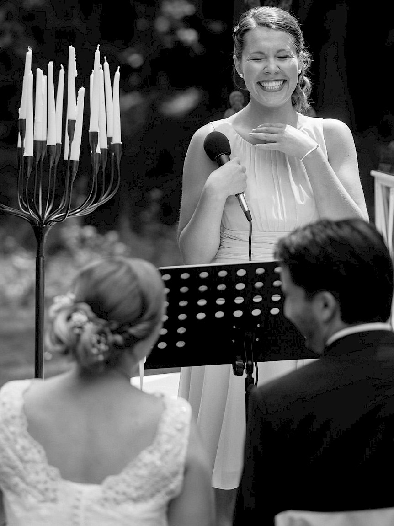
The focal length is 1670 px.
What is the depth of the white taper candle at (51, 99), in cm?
520.5
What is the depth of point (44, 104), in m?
5.164
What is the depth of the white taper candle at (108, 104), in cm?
537.1
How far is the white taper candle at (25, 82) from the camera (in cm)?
509.4
